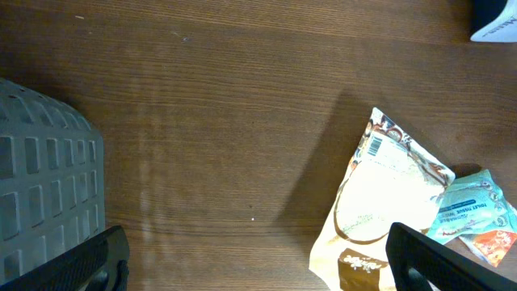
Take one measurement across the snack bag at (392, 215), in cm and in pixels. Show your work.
Real size ≈ 11.5 cm
Opposite edges: (338, 191), (422, 229)
Size in the image = sqrt((422 - 338)^2 + (229 - 191)^2) = 92 px
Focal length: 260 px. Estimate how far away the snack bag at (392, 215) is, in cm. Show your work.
Depth = focal length * real size / size in the image = 260 * 11.5 / 92 = 32.5 cm
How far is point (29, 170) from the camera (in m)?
0.186
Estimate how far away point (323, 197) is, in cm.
34.3
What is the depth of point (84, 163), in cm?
27.2
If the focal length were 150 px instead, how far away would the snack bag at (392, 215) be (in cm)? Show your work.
Depth = focal length * real size / size in the image = 150 * 11.5 / 92 = 18.8 cm
